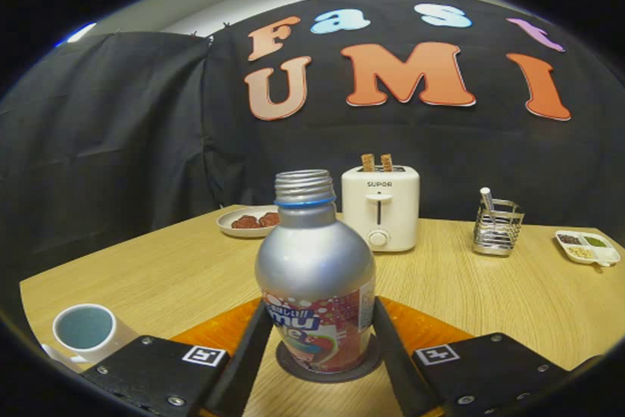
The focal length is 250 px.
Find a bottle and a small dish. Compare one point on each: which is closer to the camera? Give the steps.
Bottle: pixel (313, 262), depth ≈ 10.5 cm
Small dish: pixel (256, 210), depth ≈ 68.2 cm
Compare the depths: 10.5 < 68.2
Closer to the camera: bottle
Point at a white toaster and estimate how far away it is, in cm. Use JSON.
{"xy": [380, 194], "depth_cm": 36.7}
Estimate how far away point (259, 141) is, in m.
0.819
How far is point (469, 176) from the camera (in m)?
0.550
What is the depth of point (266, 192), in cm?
88.1
